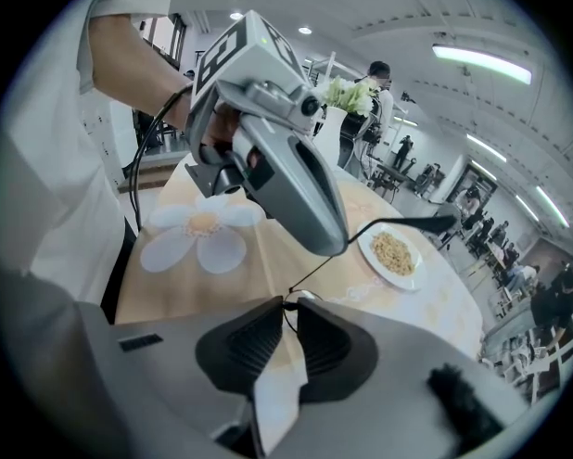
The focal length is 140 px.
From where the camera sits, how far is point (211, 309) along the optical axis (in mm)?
115

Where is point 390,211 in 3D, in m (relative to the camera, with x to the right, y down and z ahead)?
(0.305, -0.051, 0.345)

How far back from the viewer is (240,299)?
0.13 metres

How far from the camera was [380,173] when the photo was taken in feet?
8.19

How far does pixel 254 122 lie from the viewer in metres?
0.09

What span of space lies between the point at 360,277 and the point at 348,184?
341 millimetres

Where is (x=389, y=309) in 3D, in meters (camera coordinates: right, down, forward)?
(0.133, 0.105, 0.139)

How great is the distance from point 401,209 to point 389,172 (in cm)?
97.2

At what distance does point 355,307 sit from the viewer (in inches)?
5.48

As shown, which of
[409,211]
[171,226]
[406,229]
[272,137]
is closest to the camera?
[272,137]

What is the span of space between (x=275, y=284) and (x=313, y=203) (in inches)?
3.93

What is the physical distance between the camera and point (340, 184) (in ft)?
1.33

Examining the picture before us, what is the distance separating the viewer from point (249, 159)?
10.1 cm

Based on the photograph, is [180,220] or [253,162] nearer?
[253,162]

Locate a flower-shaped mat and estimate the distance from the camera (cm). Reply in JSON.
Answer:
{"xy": [202, 232], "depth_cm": 17.8}

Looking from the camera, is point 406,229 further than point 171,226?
Yes

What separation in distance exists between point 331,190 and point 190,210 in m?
0.22

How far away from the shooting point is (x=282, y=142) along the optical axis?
0.322 ft
